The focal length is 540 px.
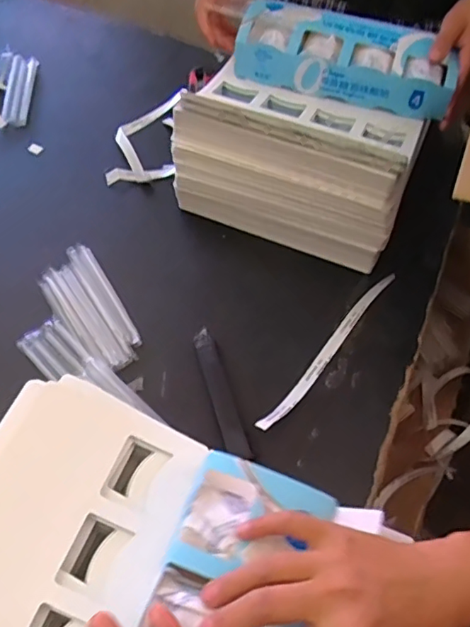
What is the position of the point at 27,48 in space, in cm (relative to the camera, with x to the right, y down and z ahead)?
(-32.9, -42.1, 87.1)

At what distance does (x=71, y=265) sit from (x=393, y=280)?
14.98 inches

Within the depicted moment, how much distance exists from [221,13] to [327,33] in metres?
0.14

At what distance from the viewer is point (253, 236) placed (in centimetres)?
69.1

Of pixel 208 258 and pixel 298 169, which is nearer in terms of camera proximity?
pixel 298 169

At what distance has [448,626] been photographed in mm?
305

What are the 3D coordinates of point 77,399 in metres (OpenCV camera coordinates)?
(-0.127, 0.069, 0.440)

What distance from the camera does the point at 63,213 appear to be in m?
0.70

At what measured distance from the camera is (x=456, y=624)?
30.7cm

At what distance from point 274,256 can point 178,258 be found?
0.12m

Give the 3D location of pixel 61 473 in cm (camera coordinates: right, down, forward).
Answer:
(-13.2, 12.2, 41.3)

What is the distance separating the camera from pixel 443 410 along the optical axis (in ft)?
2.33

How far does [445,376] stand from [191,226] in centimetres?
39.6

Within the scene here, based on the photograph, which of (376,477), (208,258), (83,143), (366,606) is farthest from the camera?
(83,143)

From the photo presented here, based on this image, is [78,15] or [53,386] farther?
[78,15]

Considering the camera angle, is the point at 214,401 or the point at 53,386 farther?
the point at 214,401

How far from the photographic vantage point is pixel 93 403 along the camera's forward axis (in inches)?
17.38

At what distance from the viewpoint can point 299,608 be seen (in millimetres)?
300

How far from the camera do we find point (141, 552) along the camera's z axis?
0.40m

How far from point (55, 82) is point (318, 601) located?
80.6 cm

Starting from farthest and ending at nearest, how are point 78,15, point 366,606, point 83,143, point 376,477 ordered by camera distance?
point 78,15
point 83,143
point 376,477
point 366,606

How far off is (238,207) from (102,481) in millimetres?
370

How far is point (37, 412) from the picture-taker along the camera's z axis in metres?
0.43
